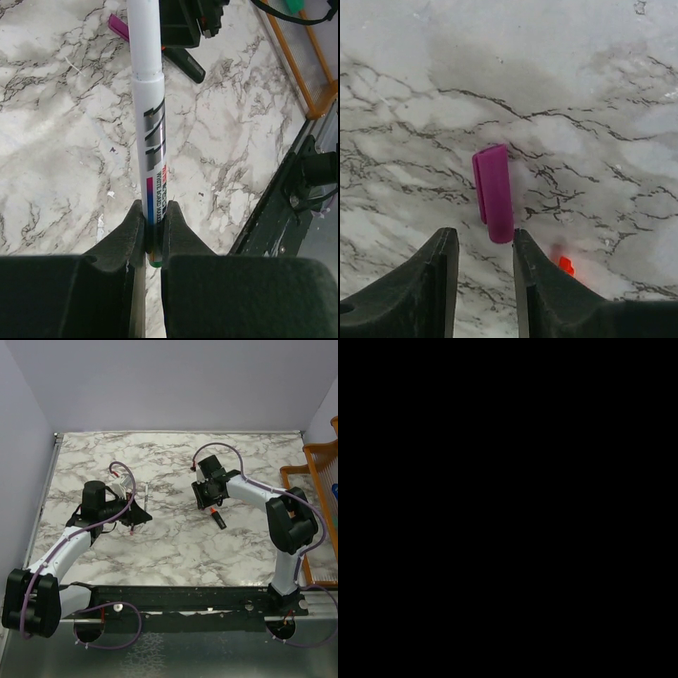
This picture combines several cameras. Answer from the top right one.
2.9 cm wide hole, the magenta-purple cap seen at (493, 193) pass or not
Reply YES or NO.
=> YES
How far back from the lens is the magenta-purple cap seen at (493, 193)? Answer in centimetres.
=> approximately 15.1 cm
